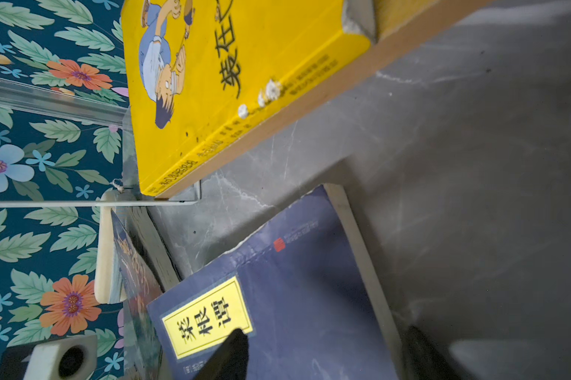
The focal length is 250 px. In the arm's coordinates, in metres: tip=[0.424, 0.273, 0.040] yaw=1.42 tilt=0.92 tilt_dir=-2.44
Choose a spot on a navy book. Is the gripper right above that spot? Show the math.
Navy book: at (297, 310)
Spot straight below the gripper: (342, 329)
Error right in the picture ~ -0.025 m
Error up in the picture ~ 0.002 m
Picture right, in the arm's axes = (cos(yaw), sin(yaw)) = (cos(1.42), sin(1.42)) = (0.150, 0.989)
Picture up, in the arm's axes = (-sin(yaw), cos(yaw)) = (-0.989, 0.150)
Move = error right * picture right + error up * picture up = -0.025 * (0.150, 0.989) + 0.002 * (-0.989, 0.150) = (-0.006, -0.024) m
New position = tip + move = (0.424, 0.273) + (-0.006, -0.024) = (0.418, 0.249) m
Distance to move = sqrt((-0.006)**2 + (-0.024)**2) = 0.025 m
Lined up (within 0.02 m)? 0.025 >= 0.02, so no
